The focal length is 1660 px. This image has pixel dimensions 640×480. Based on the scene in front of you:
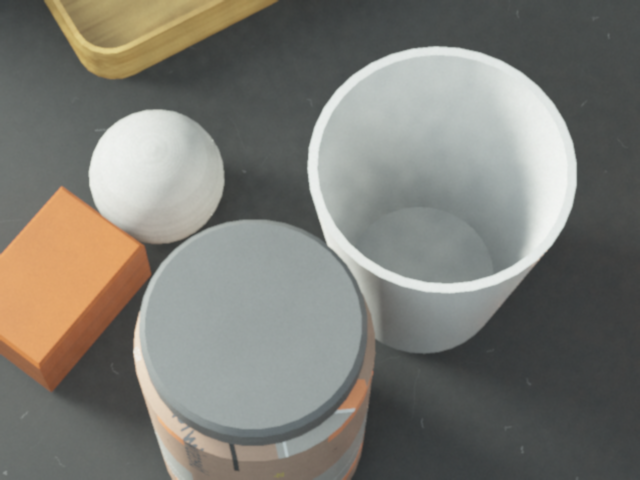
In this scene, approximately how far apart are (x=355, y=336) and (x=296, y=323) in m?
0.019

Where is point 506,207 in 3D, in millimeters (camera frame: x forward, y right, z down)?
(632, 71, -12)

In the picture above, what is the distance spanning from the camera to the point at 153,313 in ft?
1.694

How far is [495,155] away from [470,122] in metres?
0.017

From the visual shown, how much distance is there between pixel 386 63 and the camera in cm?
57.6

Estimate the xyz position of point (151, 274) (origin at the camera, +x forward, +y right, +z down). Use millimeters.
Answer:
(663, -67, 14)

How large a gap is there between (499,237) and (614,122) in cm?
8.3

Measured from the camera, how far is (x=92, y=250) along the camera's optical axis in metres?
0.631

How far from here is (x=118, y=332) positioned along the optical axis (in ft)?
2.147

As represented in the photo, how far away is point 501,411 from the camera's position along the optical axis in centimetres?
64.4

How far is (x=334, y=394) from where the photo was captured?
508mm

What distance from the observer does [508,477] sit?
2.083 ft

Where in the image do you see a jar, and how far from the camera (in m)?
(256, 356), 0.512 m

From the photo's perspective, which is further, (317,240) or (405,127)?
(405,127)

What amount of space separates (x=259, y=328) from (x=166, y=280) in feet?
0.109

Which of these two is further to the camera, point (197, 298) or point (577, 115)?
point (577, 115)

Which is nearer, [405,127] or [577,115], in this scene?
[405,127]

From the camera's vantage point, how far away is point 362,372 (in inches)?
20.79

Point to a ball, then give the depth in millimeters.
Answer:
[157,176], 624 millimeters
